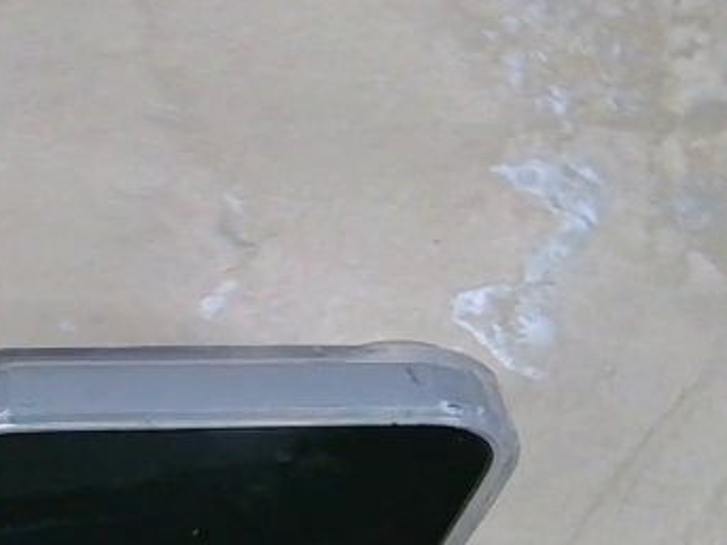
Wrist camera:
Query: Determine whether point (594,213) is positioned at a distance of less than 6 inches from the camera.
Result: Nope
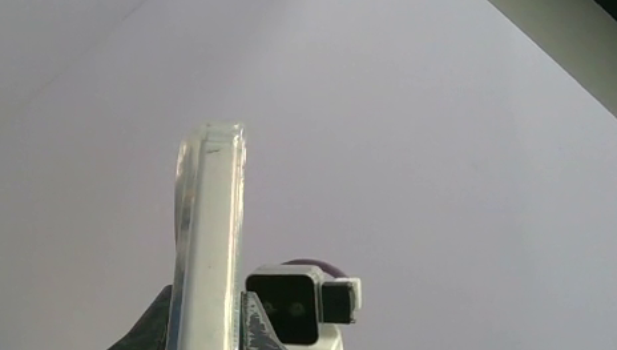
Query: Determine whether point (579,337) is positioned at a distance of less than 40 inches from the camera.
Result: Yep
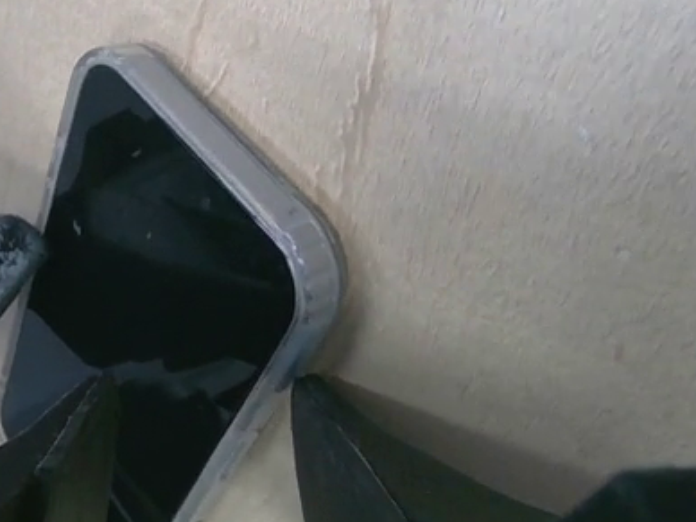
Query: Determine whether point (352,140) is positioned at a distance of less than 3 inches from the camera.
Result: Nope
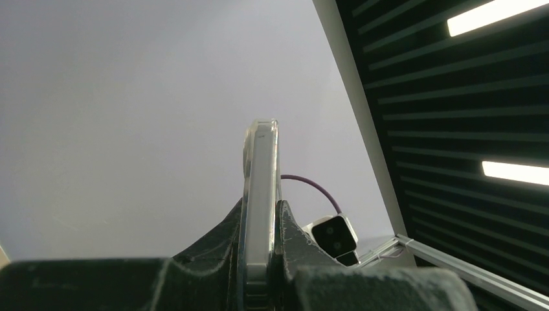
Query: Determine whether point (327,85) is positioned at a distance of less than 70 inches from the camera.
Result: Yep
